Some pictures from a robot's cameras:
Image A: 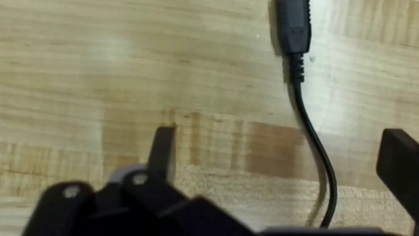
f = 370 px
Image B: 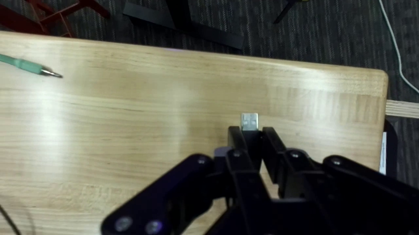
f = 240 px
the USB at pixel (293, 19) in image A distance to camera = 18 centimetres
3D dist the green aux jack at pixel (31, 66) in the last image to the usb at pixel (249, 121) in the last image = 19 centimetres
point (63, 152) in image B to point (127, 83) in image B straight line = 9 centimetres
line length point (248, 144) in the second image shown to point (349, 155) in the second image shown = 11 centimetres
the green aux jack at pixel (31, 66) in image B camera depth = 21 centimetres
